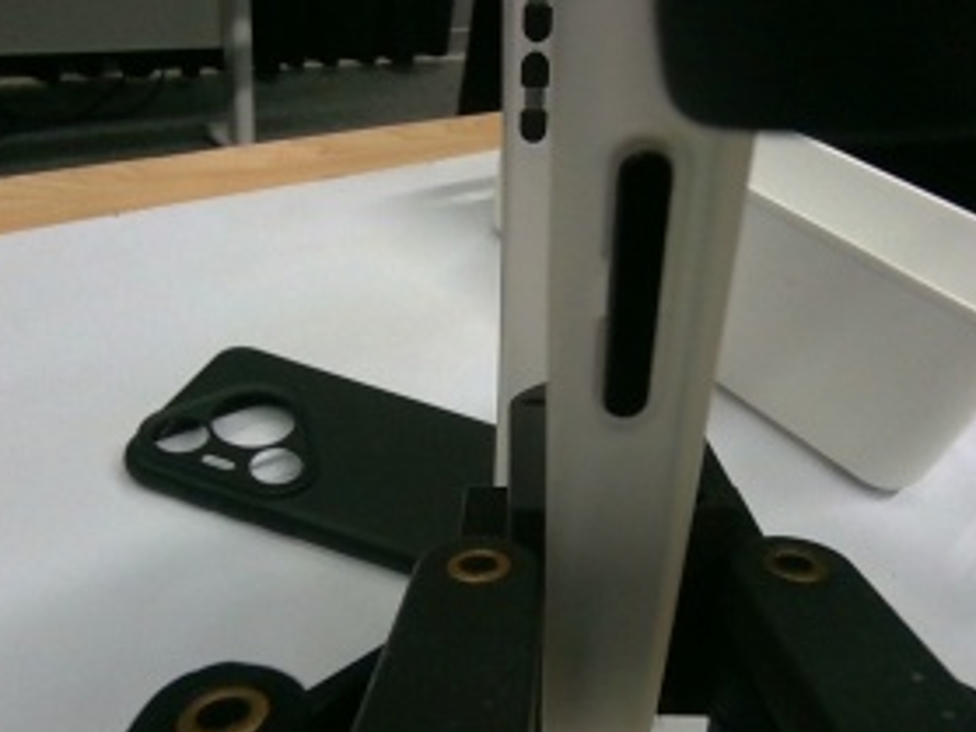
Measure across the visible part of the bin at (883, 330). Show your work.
Actual size: about 13.3 cm
Edge pixels: (812, 448), (931, 194)
Size in pixels = sqrt((931 - 812)^2 + (448 - 194)^2) = 280 px
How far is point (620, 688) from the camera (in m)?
0.08
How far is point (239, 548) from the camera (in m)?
0.24
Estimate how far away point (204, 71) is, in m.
2.13
